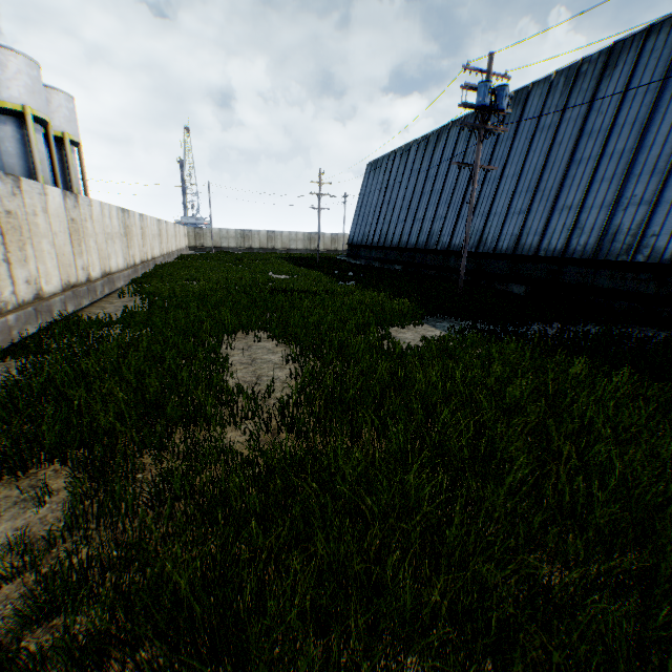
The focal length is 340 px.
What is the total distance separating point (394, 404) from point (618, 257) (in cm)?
1462

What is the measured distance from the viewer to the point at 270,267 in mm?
27297

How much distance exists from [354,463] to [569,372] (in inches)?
207

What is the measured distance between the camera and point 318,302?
12180 mm

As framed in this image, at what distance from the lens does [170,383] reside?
562 cm

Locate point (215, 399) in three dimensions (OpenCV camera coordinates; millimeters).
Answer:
(-1809, 956, 5055)

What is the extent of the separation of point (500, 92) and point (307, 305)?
36.6ft

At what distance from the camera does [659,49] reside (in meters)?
13.5

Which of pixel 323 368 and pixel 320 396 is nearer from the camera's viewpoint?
pixel 320 396

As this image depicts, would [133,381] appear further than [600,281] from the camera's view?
No

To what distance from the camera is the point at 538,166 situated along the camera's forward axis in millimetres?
17953

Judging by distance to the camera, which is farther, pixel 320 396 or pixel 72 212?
pixel 72 212

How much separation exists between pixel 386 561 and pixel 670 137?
18438mm

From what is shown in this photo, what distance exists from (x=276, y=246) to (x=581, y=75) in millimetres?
45190

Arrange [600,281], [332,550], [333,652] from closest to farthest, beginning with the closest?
[333,652]
[332,550]
[600,281]

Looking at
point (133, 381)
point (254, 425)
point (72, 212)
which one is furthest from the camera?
point (72, 212)

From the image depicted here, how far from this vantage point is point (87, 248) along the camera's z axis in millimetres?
11953

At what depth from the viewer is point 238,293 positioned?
13320 millimetres

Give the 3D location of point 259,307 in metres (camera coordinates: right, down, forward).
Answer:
(-2.67, -1.01, 11.77)

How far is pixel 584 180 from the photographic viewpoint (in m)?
15.5

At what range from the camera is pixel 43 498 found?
339cm

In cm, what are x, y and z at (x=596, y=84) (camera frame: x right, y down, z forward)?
(1212, -1168, 1561)

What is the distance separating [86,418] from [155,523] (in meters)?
2.09
